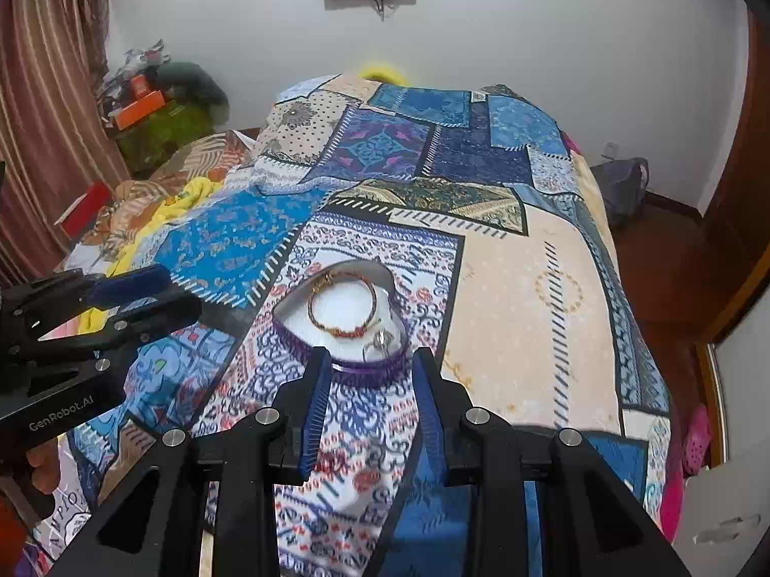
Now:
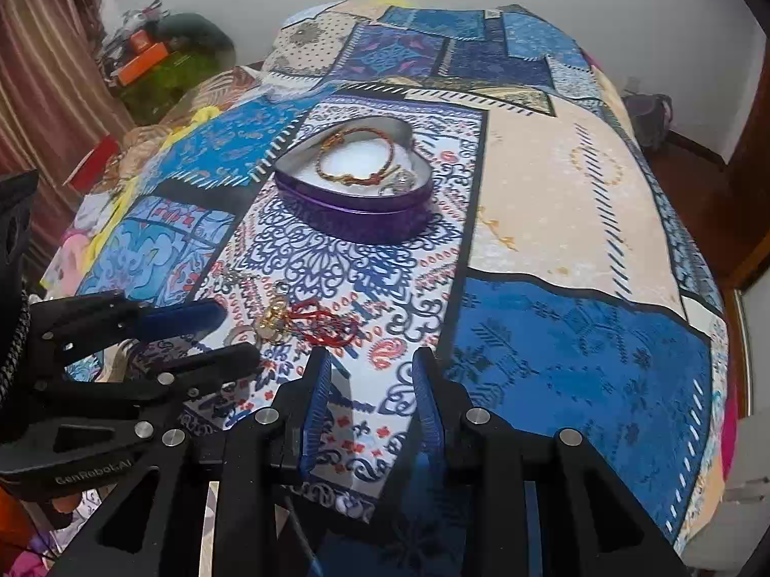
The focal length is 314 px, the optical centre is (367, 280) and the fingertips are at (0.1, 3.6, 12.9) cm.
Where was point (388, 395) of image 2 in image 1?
[366, 510]
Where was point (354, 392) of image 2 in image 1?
[342, 507]
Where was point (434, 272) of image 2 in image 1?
[403, 416]
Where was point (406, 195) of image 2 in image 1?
[384, 359]
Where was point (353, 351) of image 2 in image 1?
[340, 477]
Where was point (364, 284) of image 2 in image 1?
[348, 426]
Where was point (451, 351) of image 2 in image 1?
[412, 480]
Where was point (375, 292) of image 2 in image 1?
[357, 432]
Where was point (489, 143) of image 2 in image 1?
[462, 278]
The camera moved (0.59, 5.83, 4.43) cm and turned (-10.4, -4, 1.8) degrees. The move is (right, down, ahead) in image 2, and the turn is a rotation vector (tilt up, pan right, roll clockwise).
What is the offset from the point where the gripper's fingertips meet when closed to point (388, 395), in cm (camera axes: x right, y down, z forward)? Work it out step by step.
Match in image 1: (366, 510)
Lens distortion: too large to triangulate
Estimated depth: about 12.2 cm
Right of the camera: about 0.9 cm
Down from the camera: about 4.7 cm
Offset = (right, down, depth) - fingertips = (0.9, 4.7, 12.2) - (0.1, 3.6, 12.9) = (0.8, 1.1, -0.7) cm
Would the fingertips close on that exact spot? yes
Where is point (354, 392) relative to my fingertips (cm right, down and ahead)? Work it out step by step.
Match in image 1: (342, 507)
Lens distortion: too large to triangulate
Estimated depth: about 12.6 cm
Right of the camera: about -0.5 cm
Down from the camera: about 4.7 cm
Offset = (right, down, depth) - fingertips = (-0.5, 4.7, 12.6) - (0.1, 3.6, 12.9) = (-0.6, 1.1, -0.3) cm
Would the fingertips close on that exact spot? yes
